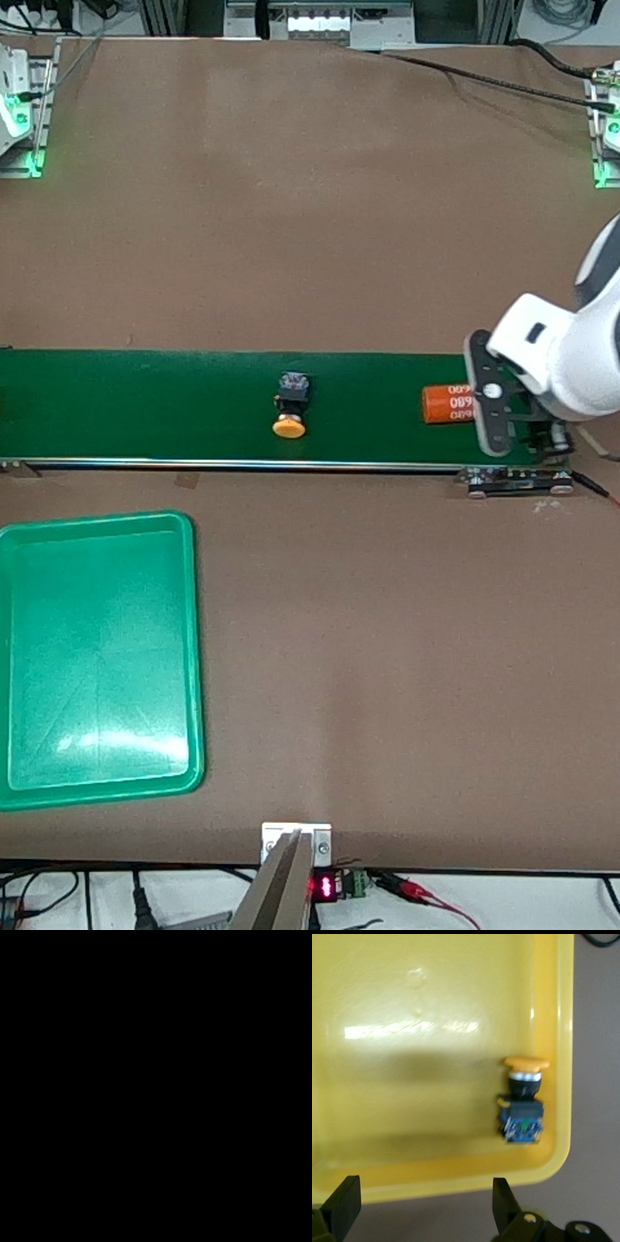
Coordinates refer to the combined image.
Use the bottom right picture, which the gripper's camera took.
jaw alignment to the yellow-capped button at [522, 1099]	Right 8 cm / up 5 cm.
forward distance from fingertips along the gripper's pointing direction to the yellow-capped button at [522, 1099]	7 cm.
